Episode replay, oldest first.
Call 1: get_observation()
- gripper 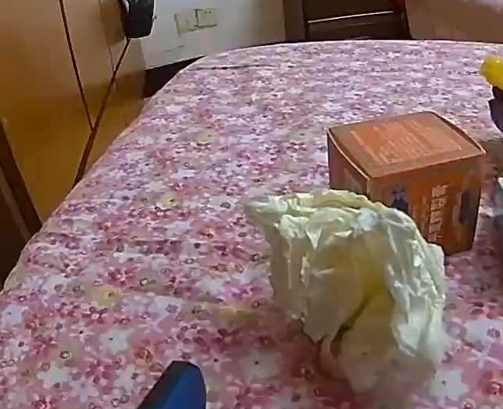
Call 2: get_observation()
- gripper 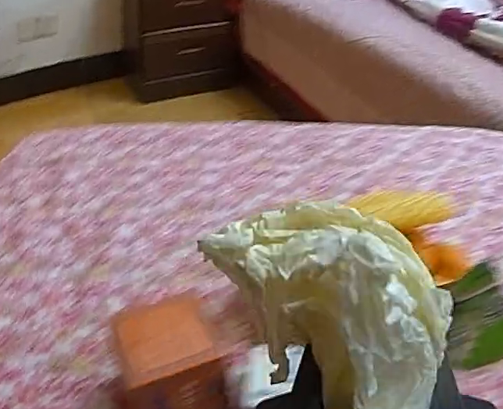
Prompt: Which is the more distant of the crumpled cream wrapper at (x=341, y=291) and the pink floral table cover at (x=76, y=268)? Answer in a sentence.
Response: That's the pink floral table cover.

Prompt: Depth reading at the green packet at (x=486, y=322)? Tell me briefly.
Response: Estimated at 234 mm.

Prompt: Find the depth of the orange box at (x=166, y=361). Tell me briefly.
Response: About 198 mm.

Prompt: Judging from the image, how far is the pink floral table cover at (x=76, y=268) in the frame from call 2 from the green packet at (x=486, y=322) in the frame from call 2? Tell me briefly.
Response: Around 259 mm, point to point.

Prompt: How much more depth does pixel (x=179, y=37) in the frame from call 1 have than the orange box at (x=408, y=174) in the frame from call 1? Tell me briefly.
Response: 1842 mm more distance.

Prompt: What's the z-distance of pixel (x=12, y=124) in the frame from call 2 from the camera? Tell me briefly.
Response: Roughly 1721 mm.

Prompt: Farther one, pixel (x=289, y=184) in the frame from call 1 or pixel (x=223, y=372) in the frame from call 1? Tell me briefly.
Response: Looks like pixel (x=289, y=184) in the frame from call 1.

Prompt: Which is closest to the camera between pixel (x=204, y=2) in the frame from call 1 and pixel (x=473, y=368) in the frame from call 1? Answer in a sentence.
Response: Pixel (x=473, y=368) in the frame from call 1 is nearer the lens.

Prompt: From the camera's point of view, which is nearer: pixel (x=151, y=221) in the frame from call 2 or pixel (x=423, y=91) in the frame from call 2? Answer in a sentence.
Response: That would be pixel (x=151, y=221) in the frame from call 2.

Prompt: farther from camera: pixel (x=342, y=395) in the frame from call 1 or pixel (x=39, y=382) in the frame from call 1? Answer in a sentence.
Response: That would be pixel (x=39, y=382) in the frame from call 1.

